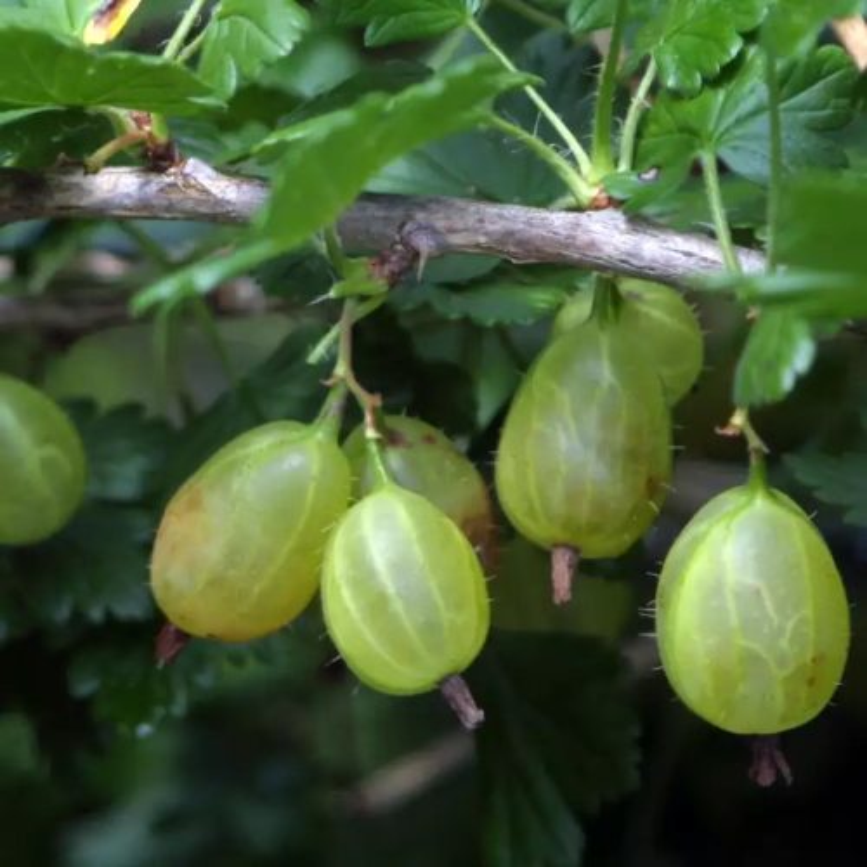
Operator: How wide does the hand have to open to take the ripe gooseberry seen at (586, 448)? (in cm)
Robot: roughly 1.5cm
Operator: What is the true length of the ripe gooseberry seen at (586, 448), not its size in pixels? (in cm)
Robot: My estimate is 2.5cm.
Operator: How far away from the viewer does the brown stub on branch seen at (406, 252) sit? (in cm)
Robot: Close to 21.1cm.
Operator: How far from the camera would you say the green stem seen at (774, 151) is? (in cm)
Robot: That's 19.6cm.
